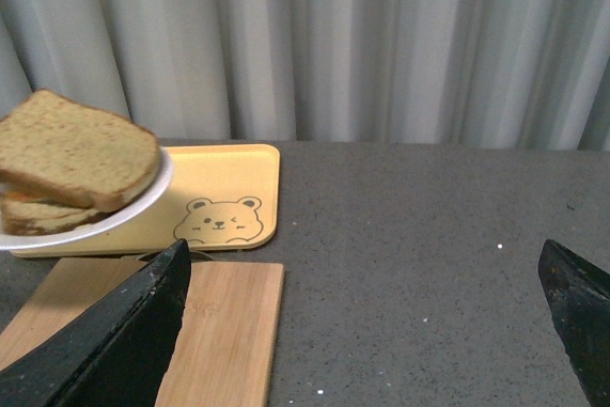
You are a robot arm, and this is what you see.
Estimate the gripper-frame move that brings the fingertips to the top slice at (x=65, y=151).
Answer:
0.232 metres left, 0.112 metres down, 0.245 metres forward
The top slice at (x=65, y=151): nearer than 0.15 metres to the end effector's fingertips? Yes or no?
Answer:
no
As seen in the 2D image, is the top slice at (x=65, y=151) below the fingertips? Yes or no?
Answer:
no
